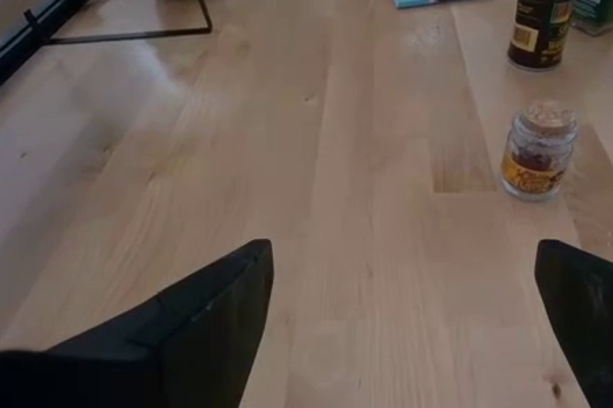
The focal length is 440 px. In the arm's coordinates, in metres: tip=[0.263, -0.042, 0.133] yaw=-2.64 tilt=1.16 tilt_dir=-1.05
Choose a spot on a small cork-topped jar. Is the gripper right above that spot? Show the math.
Small cork-topped jar: at (544, 133)
Spot straight below the gripper: below the picture
Error right in the picture ≈ 0.091 m
Error up in the picture ≈ 0.142 m
Picture right, in the arm's axes = (cos(yaw), sin(yaw)) = (cos(-2.64), sin(-2.64)) = (-0.877, -0.481)
Picture up, in the arm's axes = (-sin(yaw), cos(yaw)) = (0.481, -0.877)
Move = error right × picture right + error up × picture up = 0.091 × (-0.877, -0.481) + 0.142 × (0.481, -0.877) = (-0.012, -0.168) m
Goal = tip + move = (0.263, -0.042) + (-0.012, -0.168) = (0.251, -0.210) m
Distance to move = √((-0.012)² + (-0.168)²) = 0.168 m
Lined up (within 0.02 m)? 0.168 ≥ 0.02, so no
